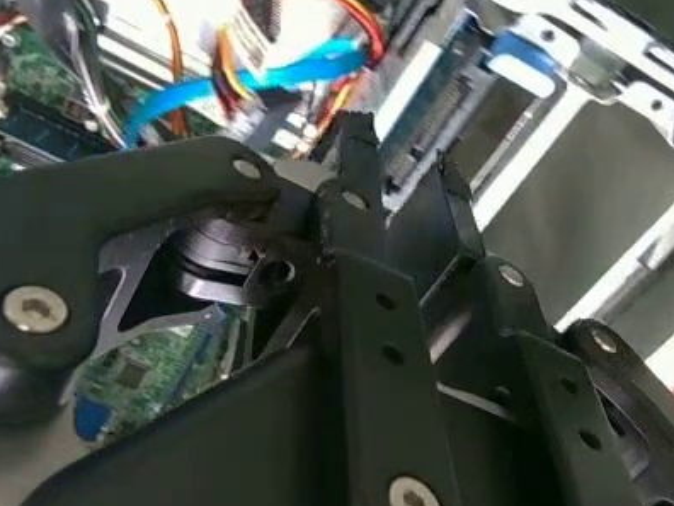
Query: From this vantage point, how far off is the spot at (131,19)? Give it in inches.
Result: 12.4 in.
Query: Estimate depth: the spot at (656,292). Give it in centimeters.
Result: 18.8 cm.
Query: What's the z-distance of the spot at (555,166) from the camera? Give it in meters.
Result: 0.295 m.
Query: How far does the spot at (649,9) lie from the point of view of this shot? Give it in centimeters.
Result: 14.4 cm.
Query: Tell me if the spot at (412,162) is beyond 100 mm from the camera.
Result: Yep.
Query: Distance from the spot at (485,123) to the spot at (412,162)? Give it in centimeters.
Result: 2.3 cm.
